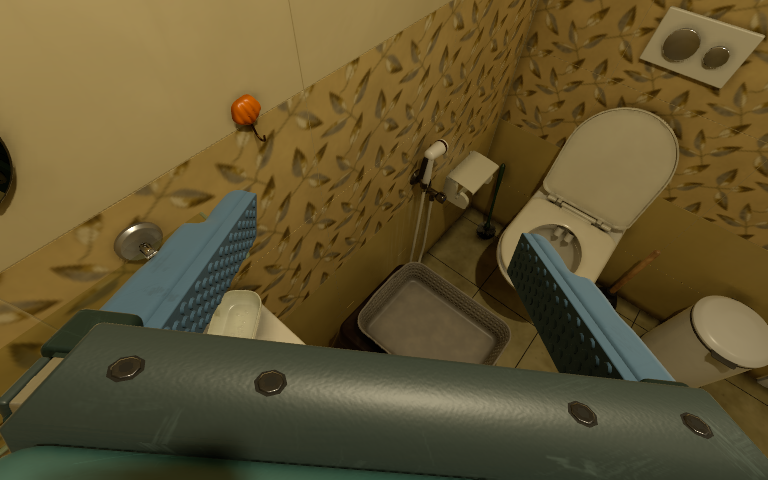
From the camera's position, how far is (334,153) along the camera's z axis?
777 mm

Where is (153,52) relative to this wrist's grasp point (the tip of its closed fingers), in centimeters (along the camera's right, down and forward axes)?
(-25.3, -20.2, 25.8)

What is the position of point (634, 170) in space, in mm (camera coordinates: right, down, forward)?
(833, -231, 1255)

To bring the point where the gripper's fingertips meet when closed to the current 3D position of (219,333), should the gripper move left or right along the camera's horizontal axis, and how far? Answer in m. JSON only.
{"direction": "left", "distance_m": 0.319}

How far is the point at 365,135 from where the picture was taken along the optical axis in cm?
83.0

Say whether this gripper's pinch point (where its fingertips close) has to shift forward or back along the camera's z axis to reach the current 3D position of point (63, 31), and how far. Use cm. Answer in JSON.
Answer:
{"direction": "forward", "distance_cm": 19.1}

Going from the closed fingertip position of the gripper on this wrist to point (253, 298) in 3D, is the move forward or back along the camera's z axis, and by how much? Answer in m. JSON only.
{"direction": "forward", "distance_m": 0.608}

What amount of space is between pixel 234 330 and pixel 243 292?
0.07 meters

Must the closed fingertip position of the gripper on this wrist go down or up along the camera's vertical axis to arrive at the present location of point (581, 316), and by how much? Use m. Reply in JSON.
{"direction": "down", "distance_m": 0.024}

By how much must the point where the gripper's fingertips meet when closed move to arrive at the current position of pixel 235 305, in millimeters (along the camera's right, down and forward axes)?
(-303, 135, 610)

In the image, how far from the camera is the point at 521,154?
1.57 metres

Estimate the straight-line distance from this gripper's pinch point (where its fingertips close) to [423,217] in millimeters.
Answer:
1339

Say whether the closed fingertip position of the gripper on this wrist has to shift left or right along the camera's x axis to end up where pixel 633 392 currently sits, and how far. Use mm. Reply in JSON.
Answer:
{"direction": "right", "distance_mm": 43}

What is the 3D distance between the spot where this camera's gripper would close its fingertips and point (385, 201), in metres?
0.96

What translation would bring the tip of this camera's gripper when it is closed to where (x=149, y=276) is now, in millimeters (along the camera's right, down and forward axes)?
(-59, 11, -62)

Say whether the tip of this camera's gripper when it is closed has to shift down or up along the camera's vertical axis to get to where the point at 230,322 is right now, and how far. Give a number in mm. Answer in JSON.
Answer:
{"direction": "down", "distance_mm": 165}

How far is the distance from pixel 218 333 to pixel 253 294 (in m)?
0.10

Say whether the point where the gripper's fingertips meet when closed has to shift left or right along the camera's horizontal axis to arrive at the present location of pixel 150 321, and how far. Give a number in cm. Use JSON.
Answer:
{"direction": "left", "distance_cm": 5.2}

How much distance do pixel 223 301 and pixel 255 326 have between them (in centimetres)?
9.7

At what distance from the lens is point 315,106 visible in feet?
2.15
